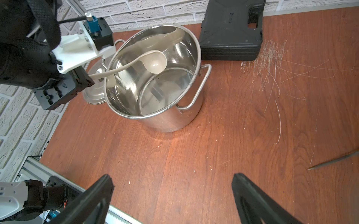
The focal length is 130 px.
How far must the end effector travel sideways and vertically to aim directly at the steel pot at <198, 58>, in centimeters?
5.1 centimeters to the right and 5.9 centimeters up.
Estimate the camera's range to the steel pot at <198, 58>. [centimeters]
27.6 centimeters, roughly.
